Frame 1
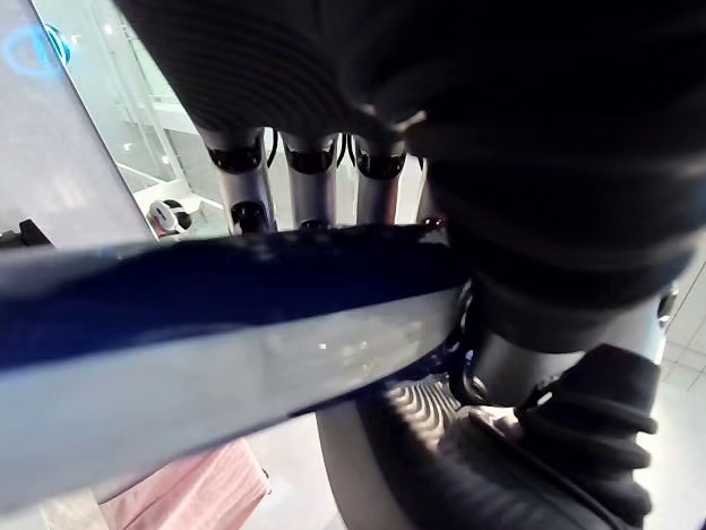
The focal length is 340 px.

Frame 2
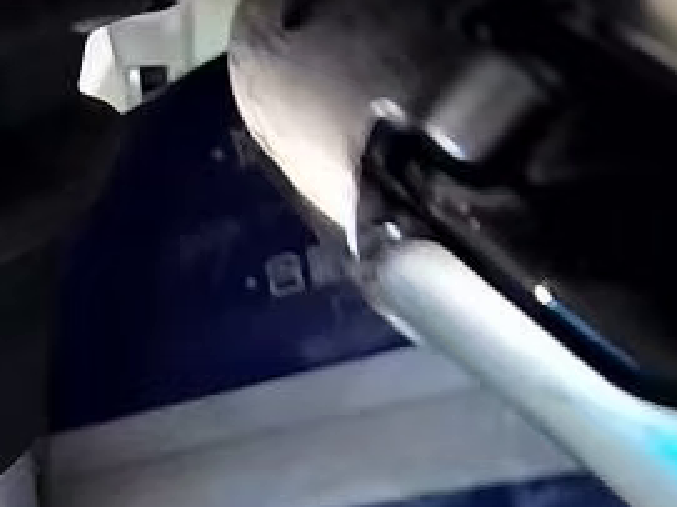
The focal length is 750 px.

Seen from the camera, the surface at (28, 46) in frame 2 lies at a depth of 59 mm.
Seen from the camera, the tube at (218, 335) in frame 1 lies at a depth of 52 mm.
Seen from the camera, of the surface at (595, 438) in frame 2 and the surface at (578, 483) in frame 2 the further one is the surface at (578, 483) in frame 2.
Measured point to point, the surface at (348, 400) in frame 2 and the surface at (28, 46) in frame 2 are 56 mm apart.
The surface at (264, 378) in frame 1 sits 60 mm from the camera.
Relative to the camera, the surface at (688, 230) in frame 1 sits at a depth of 50 mm.
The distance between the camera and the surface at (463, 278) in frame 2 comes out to 51 mm.
